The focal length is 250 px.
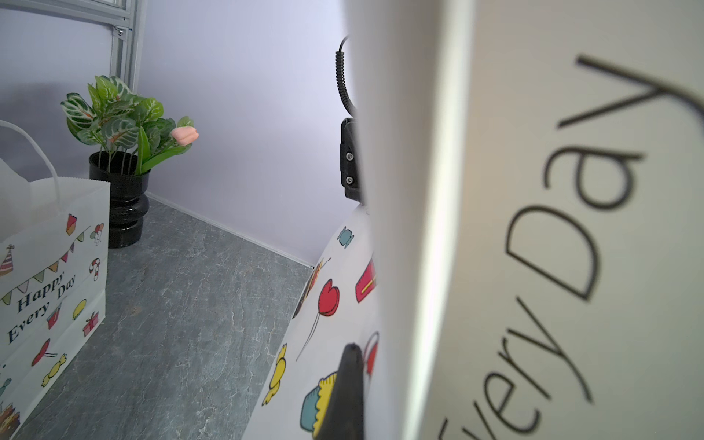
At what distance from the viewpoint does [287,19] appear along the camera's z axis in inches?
22.82

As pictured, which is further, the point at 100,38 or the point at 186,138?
the point at 100,38

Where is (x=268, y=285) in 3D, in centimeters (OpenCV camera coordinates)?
(-23.8, 17.5, 67.6)

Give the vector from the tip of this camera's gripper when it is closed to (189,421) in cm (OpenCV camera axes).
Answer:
(-26.7, 25.7, 29.9)

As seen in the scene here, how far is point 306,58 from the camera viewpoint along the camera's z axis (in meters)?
0.61

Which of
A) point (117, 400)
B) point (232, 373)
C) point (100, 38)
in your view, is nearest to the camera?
point (117, 400)

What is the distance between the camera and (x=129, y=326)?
1.481ft

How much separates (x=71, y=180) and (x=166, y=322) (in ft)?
0.98

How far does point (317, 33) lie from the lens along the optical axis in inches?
23.29

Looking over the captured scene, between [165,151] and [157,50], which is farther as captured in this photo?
[157,50]

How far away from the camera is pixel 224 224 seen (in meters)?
0.76

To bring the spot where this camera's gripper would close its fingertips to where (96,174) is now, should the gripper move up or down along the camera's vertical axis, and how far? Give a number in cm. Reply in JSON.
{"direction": "up", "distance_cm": 12.6}

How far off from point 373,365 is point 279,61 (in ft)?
2.28

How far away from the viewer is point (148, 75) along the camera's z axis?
0.62 metres

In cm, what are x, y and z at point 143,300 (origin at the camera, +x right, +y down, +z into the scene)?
(-42.5, 15.7, 49.5)

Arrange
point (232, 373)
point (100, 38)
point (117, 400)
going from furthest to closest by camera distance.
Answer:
1. point (100, 38)
2. point (232, 373)
3. point (117, 400)

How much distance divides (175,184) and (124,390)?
0.50m

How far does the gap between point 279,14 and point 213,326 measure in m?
0.67

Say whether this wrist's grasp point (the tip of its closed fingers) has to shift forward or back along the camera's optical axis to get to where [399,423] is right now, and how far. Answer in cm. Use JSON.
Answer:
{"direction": "back", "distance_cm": 3.5}

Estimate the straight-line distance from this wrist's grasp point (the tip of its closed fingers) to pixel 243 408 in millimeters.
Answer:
484

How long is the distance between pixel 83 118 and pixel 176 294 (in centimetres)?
34.6

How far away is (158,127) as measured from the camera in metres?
0.51

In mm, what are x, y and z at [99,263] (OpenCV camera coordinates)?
(-382, 65, 368)

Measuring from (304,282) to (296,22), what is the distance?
2.089 feet

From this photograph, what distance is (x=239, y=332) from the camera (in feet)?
1.78

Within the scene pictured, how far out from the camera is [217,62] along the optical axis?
0.61 meters
